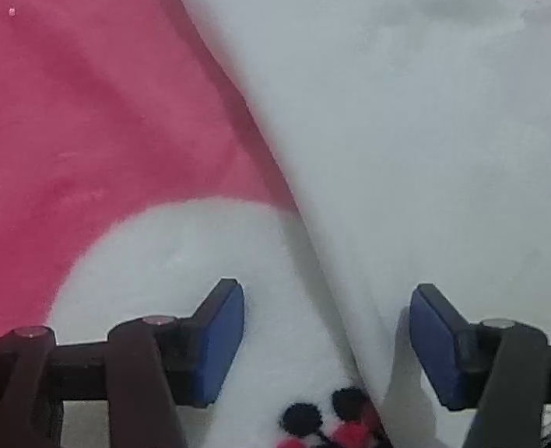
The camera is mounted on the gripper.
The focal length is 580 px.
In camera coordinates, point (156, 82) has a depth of 19.8 centimetres.
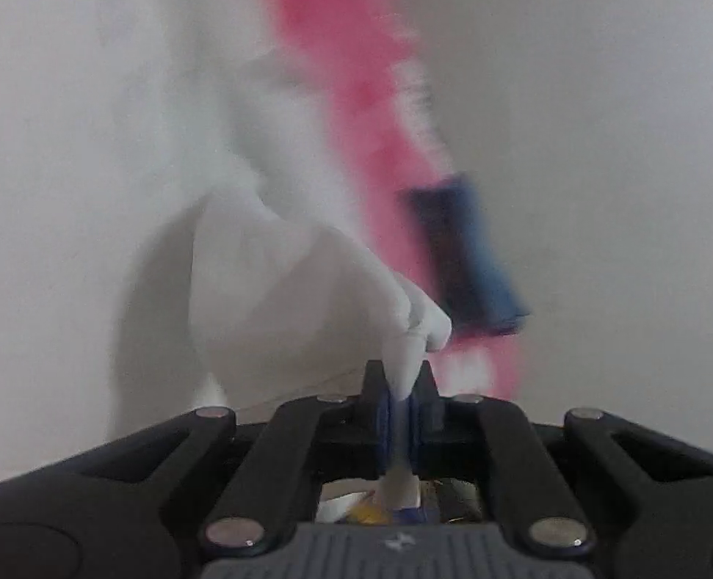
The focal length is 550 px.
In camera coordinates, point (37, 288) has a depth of 19.2 centimetres.
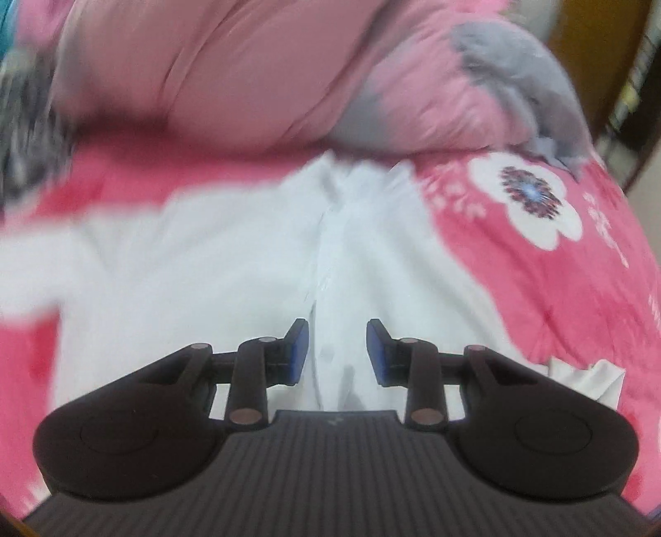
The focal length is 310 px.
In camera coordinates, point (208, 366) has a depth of 8.0 centimetres.
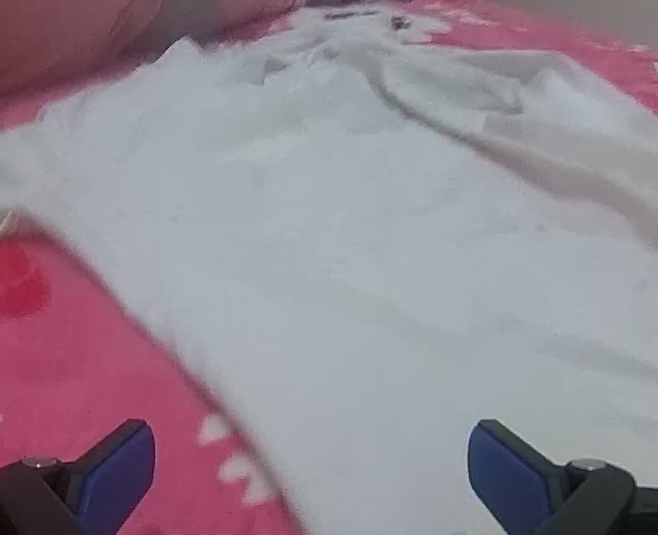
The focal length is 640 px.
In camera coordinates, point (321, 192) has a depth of 35.9 centimetres.
